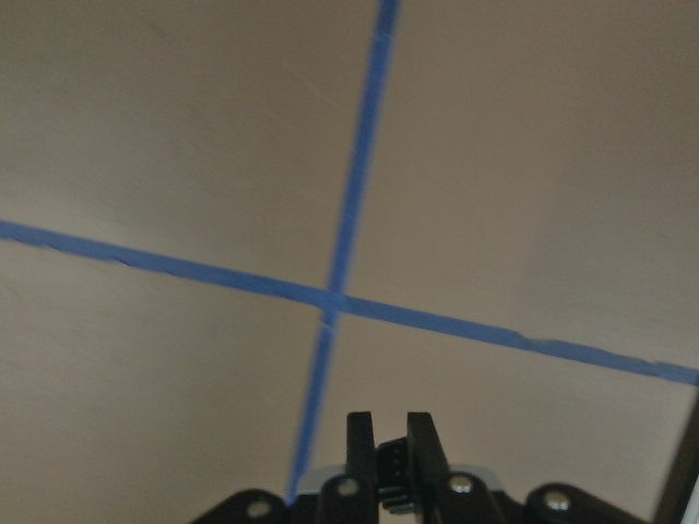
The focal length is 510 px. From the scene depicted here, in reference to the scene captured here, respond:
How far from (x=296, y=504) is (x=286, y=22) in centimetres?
21.9

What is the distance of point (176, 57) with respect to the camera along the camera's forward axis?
251mm

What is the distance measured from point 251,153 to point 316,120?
0.122 ft

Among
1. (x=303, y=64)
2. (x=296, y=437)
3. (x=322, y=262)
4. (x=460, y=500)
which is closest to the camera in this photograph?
(x=460, y=500)

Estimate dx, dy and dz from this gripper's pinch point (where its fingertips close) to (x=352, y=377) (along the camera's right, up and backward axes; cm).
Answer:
(-1.2, -0.9, -13.2)

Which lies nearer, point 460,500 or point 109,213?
point 460,500

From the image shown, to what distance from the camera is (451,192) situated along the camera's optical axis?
0.269 metres

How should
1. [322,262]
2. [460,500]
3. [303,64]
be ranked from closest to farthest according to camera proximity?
1. [460,500]
2. [303,64]
3. [322,262]

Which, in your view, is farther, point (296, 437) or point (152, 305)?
point (296, 437)

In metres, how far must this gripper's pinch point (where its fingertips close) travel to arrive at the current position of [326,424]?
0.145

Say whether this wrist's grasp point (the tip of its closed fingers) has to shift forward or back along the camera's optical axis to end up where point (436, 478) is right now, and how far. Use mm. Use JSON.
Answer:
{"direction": "back", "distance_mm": 43}

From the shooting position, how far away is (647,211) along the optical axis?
274 mm

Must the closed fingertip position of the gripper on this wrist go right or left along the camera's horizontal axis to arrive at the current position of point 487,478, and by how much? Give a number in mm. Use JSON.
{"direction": "right", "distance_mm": 21}

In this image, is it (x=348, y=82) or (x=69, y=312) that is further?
(x=69, y=312)

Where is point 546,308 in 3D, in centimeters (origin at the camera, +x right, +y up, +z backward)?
(10.9, -2.6, -28.5)

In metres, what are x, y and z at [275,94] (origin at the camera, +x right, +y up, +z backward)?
(-0.038, 0.084, -0.256)

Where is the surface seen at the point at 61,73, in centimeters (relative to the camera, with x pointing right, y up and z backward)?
(-14.4, 9.4, -25.1)

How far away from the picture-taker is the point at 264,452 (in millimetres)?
301

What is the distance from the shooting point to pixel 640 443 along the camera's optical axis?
306mm

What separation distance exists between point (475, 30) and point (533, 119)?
2.11 inches

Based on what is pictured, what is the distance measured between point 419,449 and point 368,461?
0.015 meters

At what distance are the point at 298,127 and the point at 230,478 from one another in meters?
0.209

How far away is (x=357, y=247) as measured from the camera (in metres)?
0.274

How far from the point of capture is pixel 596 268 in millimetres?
281

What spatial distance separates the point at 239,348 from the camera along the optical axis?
286mm

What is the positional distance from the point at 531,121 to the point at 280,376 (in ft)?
0.636

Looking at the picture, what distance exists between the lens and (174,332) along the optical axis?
0.929ft
